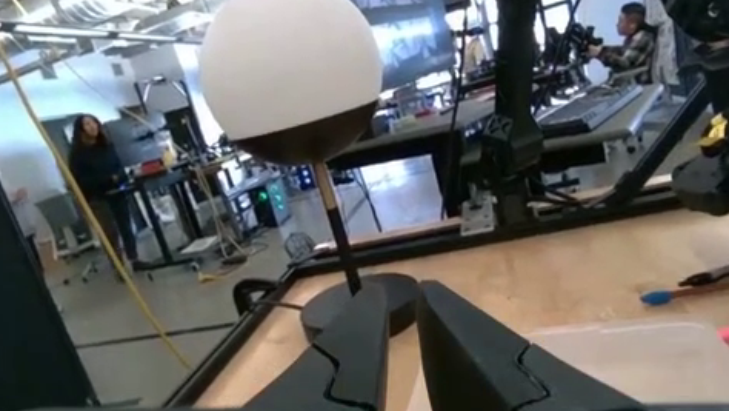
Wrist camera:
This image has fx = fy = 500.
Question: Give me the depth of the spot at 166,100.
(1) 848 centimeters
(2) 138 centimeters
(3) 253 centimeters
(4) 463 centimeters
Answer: 4

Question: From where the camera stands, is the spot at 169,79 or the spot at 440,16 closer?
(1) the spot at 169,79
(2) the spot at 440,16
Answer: 2

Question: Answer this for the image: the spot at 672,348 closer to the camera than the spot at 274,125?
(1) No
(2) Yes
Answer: 2

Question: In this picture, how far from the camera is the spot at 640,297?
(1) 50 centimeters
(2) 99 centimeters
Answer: 1

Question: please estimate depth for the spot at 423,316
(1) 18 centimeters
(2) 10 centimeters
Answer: 2

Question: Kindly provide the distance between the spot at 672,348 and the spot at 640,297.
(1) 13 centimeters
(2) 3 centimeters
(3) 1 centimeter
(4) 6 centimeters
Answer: 1

